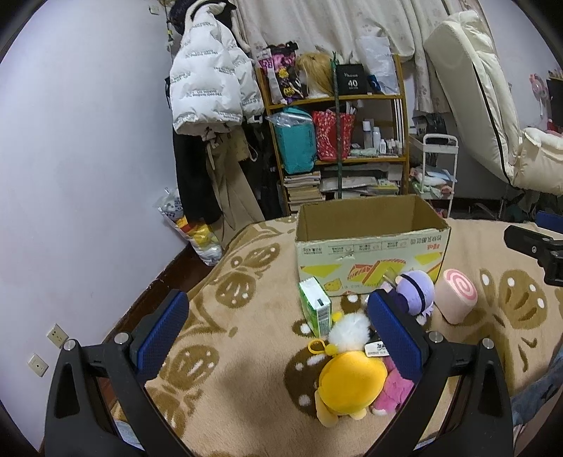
range offset the spot at (194, 102) behind the spot at (456, 222) (inches): 7.4
the spot at (326, 101) camera range (inches): 36.0
depth to the spot at (332, 368) (inches): 8.4
distance camera to the spot at (118, 103) (inches): 28.6
distance from camera to the spot at (322, 308) (inches): 9.8
estimated depth of the spot at (233, 198) (inches): 44.8
3D dist the spot at (194, 102) to the spot at (322, 308) (inches): 29.7
estimated 3D distance, the spot at (332, 368) to the spot at (118, 103) (inches): 50.7
